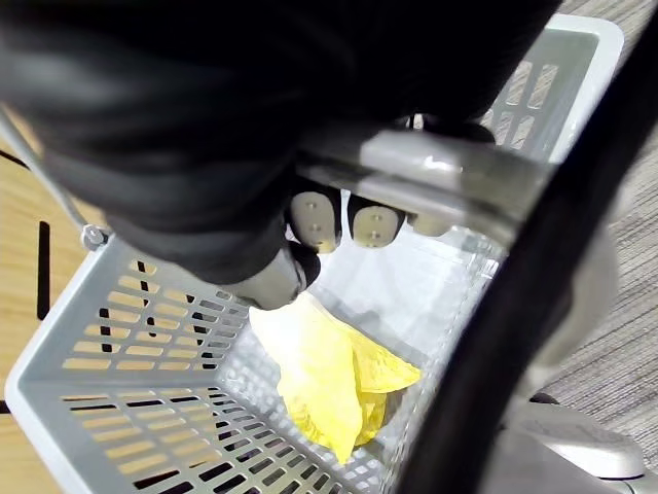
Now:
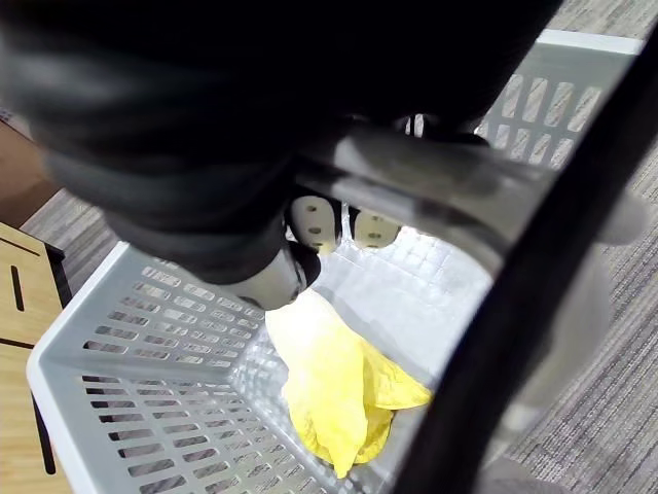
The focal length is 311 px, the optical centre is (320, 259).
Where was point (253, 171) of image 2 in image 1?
on the gripper
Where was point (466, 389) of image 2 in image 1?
on the gripper
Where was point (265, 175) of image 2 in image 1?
on the gripper
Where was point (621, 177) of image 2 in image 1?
on the gripper
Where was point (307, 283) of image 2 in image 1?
on the gripper
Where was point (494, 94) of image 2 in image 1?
on the gripper
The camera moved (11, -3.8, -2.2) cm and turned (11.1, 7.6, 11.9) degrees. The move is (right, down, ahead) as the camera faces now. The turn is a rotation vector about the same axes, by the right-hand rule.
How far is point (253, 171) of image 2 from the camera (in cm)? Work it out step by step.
In image 1: it moves with the camera, so can't triangulate
Estimated depth ≈ 6.2 cm
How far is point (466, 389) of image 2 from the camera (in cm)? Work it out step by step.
In image 1: it moves with the camera, so can't triangulate
Estimated depth ≈ 5.2 cm
